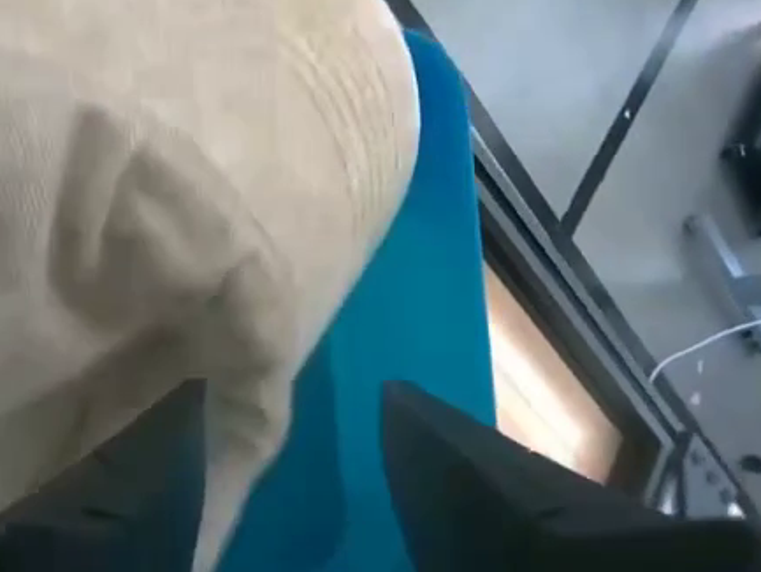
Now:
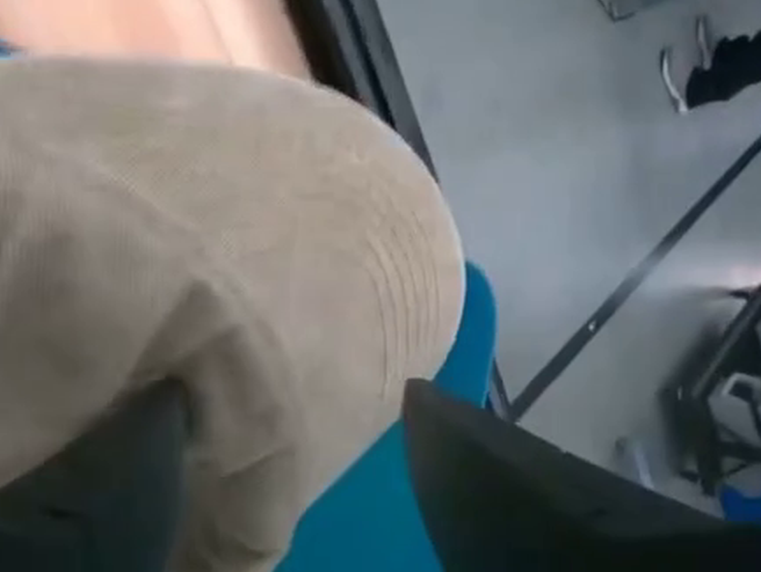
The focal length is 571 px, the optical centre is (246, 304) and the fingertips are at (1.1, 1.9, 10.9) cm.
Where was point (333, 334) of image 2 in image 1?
[267, 137]
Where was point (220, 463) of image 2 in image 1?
[195, 292]
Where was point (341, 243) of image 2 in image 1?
[251, 40]
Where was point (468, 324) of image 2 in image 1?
[433, 109]
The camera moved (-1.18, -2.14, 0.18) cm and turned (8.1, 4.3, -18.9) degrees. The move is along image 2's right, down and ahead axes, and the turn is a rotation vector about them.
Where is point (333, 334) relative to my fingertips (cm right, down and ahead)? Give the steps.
Match in image 1: (267, 137)
Lens distortion: small
With the camera's turn undone = (267, 137) rotated by (-8.1, -4.3, 18.9) degrees = (263, 229)
Disparity in y = 229 - 334 = -105 px
Pixels from centre = 229 - 304 = -75 px
Depth = (focal length * move down - pixels from centre * move ahead) / disparity = (571 * (-2.14) - (-75) * 0.18) / (-105) = (-1221.94 - (-13.5)) / (-105) = -1208.44 / (-105) = 11.5 cm
Right of the camera = (x - centre x) * depth / focal length = (333 - 246) * 11.5 / 571 = 1.8 cm
Down from the camera = (y - centre y) * depth / focal length = (334 - 304) * 11.5 / 571 = 0.6 cm
From the fingertips = (right, down, depth) - fingertips = (1.8, 0.6, 11.5) - (1.1, 1.9, 10.9) = (0.7, -1.3, 0.6) cm
Between the fingers? maybe
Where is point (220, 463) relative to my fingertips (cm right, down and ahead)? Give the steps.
Match in image 1: (195, 292)
Lens distortion: small
With the camera's turn undone = (195, 292) rotated by (-8.1, -4.3, 18.9) degrees = (145, 349)
Disparity in y = 349 - 463 = -114 px
Pixels from centre = 349 - 304 = 45 px
Depth = (focal length * move down - pixels from centre * move ahead) / disparity = (571 * (-2.14) - 45 * 0.18) / (-114) = (-1221.94 - 8.1) / (-114) = -1230.04 / (-114) = 10.8 cm
Right of the camera = (x - centre x) * depth / focal length = (220 - 246) * 10.8 / 571 = -0.5 cm
Down from the camera = (y - centre y) * depth / focal length = (463 - 304) * 10.8 / 571 = 3.0 cm
From the fingertips = (right, down, depth) - fingertips = (-0.5, 3.0, 10.8) - (1.1, 1.9, 10.9) = (-1.6, 1.1, -0.1) cm
Between the fingers? maybe
